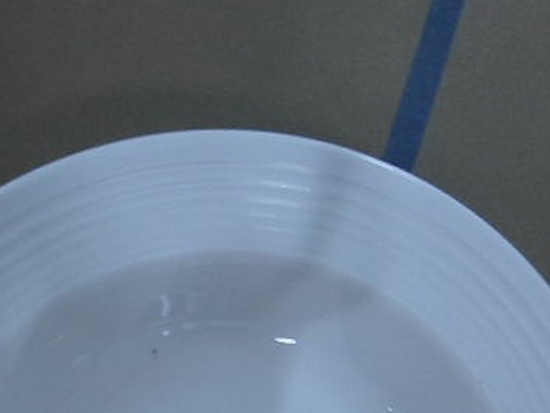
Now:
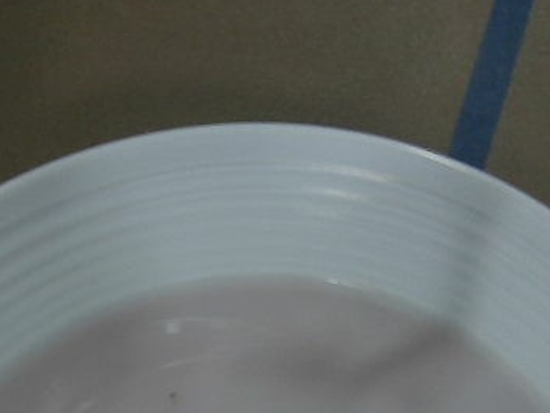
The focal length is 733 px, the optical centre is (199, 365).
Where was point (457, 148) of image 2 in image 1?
[392, 147]
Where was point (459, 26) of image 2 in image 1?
[395, 44]
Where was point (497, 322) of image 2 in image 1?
[415, 292]
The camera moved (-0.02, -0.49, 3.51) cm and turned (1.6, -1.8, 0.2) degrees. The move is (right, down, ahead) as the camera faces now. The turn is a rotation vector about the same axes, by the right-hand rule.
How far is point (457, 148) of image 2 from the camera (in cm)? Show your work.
Match in image 1: (392, 147)
Lens distortion: small
With the camera's turn undone = (392, 147) rotated by (-1.6, 1.8, -0.2) degrees = (414, 167)
Shift in x = 414 - 457 = -43 px
Pixels from centre = 414 - 199 = 215 px
Depth = (focal length · move right - pixels from centre · move ahead) / shift = (733 · (-0.02) - 215 · 3.51) / (-43) = (-14.66 - 754.65) / (-43) = -769.31 / (-43) = 17.9 cm
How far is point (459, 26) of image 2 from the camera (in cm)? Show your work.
Match in image 1: (395, 44)
Lens distortion: small
With the camera's turn undone = (395, 44) rotated by (-1.6, 1.8, -0.2) degrees = (416, 65)
Shift in x = 416 - 459 = -43 px
Pixels from centre = 416 - 199 = 217 px
Depth = (focal length · move right - pixels from centre · move ahead) / shift = (733 · (-0.02) - 217 · 3.51) / (-43) = (-14.66 - 761.67) / (-43) = -776.33 / (-43) = 18.1 cm
